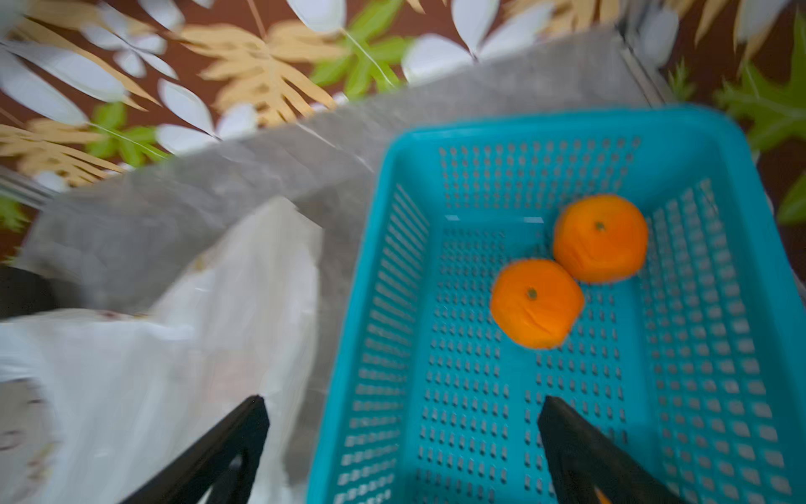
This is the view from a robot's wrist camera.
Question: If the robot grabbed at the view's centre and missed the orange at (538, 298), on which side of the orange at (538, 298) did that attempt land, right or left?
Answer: left

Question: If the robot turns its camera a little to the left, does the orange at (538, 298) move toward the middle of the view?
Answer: no

